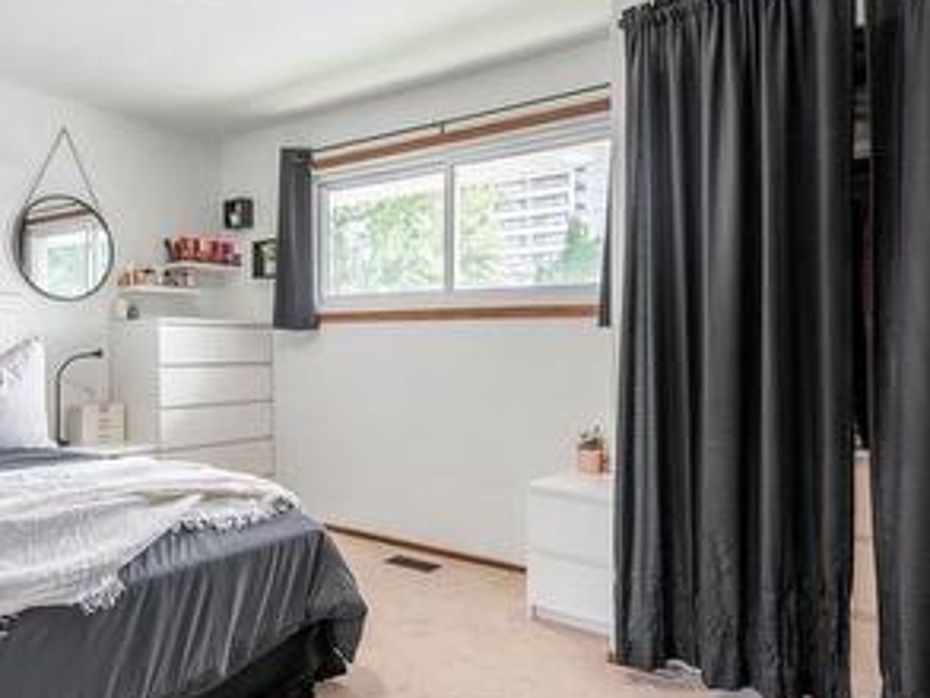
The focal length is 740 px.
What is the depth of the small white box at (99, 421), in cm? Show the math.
Endpoints: (67, 424), (125, 424)
Real size: about 30.0 cm
Size in the image = 125 - 67 = 58 px
Depth = focal length * real size / size in the image = 740 * 30.0 / 58 = 382.8 cm
